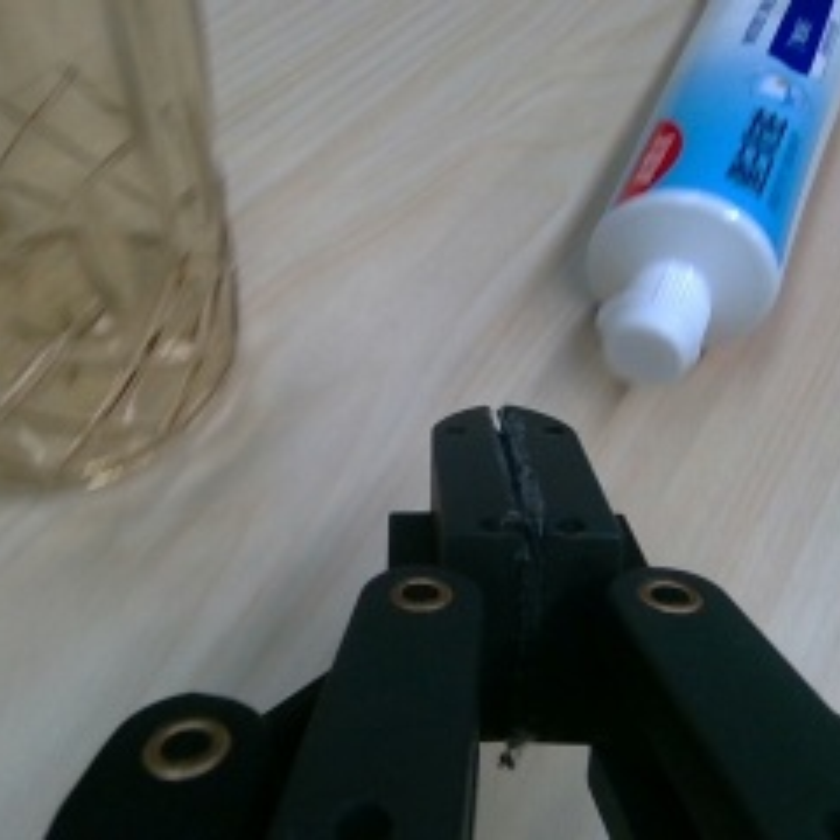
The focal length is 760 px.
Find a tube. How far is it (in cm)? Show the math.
Position in the image: (691, 239)
Edges: (640, 146), (801, 207)
Apparent span = sqrt((801 - 640)^2 + (207 - 146)^2) = 172 px
Physical span: about 3.6 cm
Depth = focal length * physical span / apparent span = 760 * 3.6 / 172 = 15.9 cm
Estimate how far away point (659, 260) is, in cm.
15.4
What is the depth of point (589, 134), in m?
0.208
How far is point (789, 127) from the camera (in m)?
0.167
